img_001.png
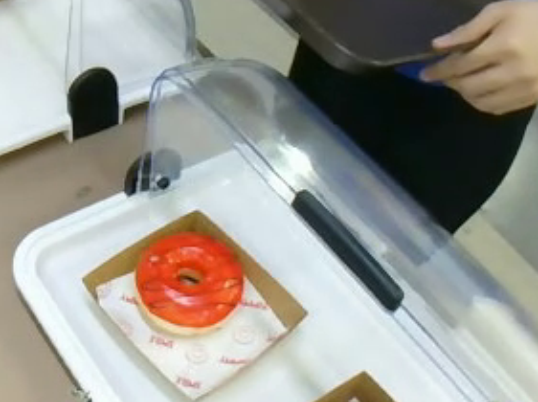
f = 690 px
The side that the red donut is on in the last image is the left.
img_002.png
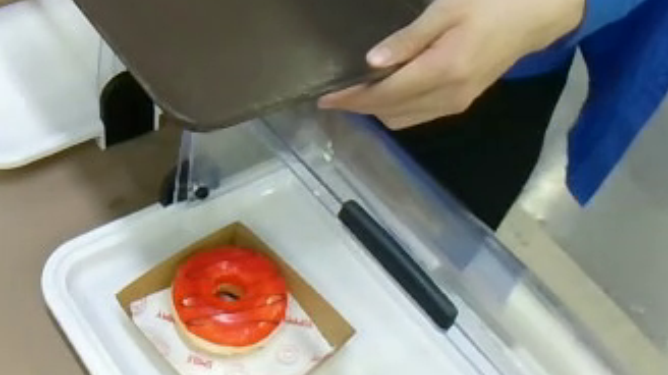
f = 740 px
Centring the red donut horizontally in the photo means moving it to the right.
